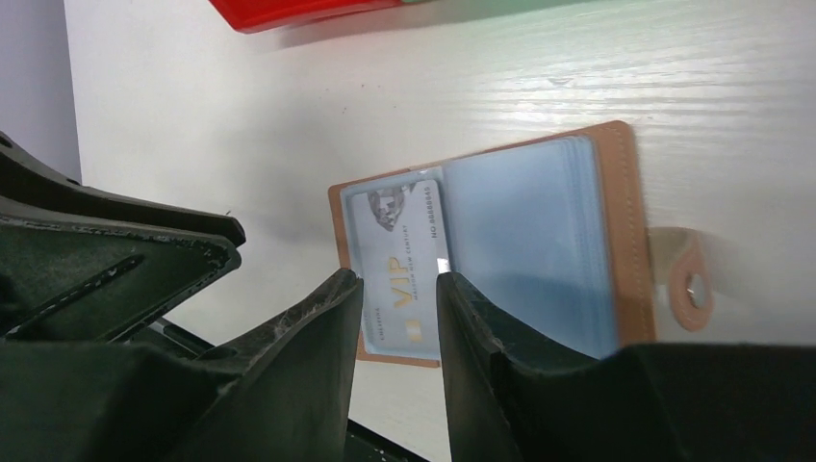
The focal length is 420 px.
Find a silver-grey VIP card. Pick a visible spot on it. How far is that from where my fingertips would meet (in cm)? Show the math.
Where the fingertips would meet: pixel (397, 280), depth ≈ 14.9 cm
Silver-grey VIP card: pixel (395, 214), depth ≈ 22.1 cm
Forward = object depth - fingertip depth = 22.1 - 14.9 = 7.2 cm
Right of the fingertips ≈ -0.3 cm
Down from the fingertips ≈ -2.6 cm
Distance = sqrt(forward^2 + right^2 + down^2) = sqrt(7.2^2 + (-0.3)^2 + (-2.6)^2) = 7.7 cm
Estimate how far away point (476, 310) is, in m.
0.101
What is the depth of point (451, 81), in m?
0.196
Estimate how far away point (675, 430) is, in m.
0.029
